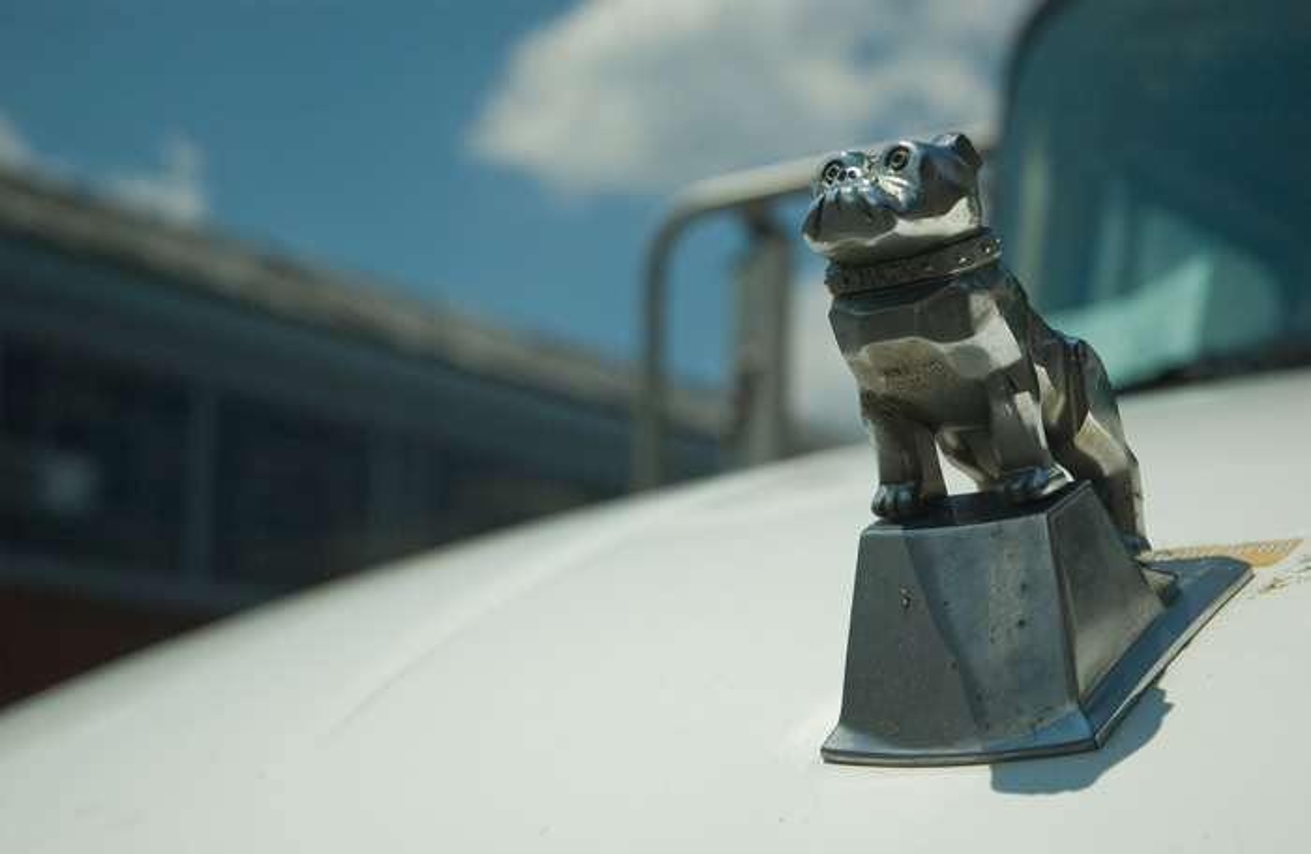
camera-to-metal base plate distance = 19 in
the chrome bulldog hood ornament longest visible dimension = 5 in
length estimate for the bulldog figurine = 4 in
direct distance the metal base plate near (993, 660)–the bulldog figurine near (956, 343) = 3 in
